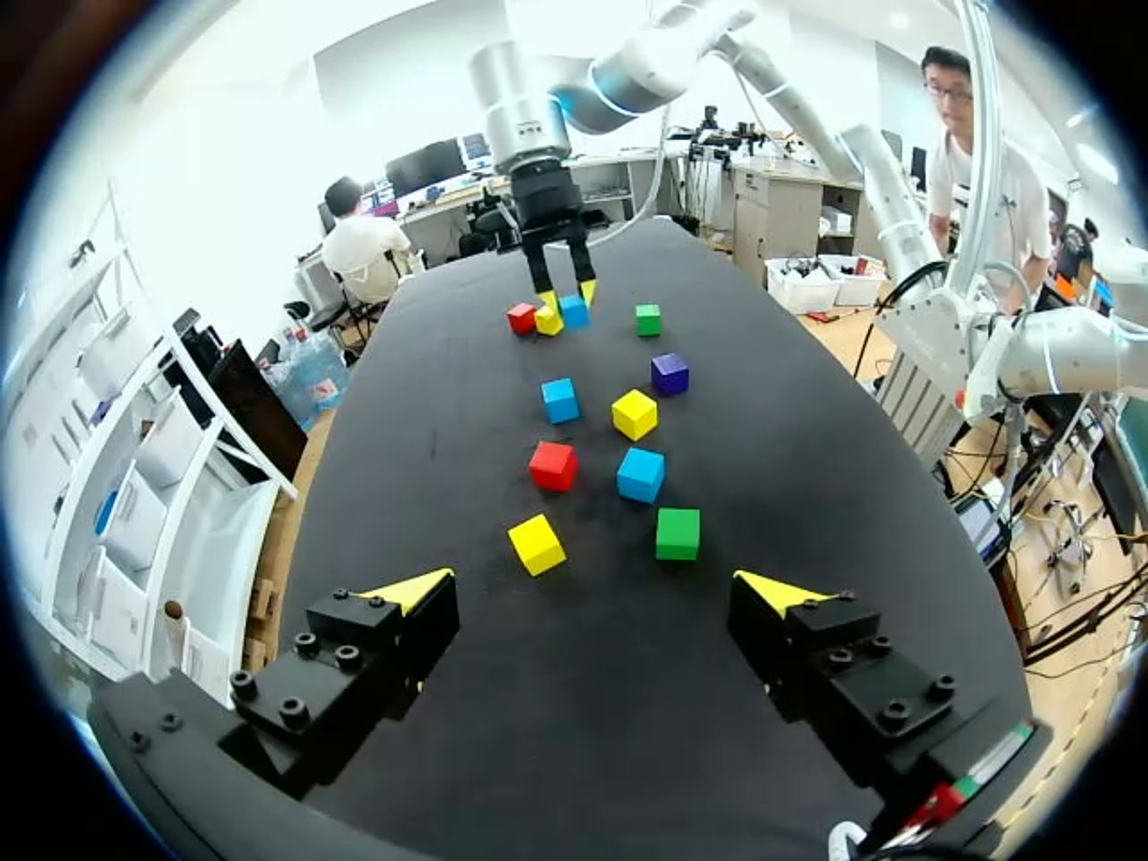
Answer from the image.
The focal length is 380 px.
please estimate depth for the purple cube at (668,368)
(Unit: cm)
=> Close to 38 centimeters.
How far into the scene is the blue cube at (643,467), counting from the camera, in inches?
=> 12 inches.
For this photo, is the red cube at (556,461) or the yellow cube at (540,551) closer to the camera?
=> Closer: the yellow cube
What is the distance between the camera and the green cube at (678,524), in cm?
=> Roughly 26 centimeters.
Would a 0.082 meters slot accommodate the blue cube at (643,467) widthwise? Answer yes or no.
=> Yes.
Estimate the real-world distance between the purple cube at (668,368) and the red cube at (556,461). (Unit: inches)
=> Around 6 inches.
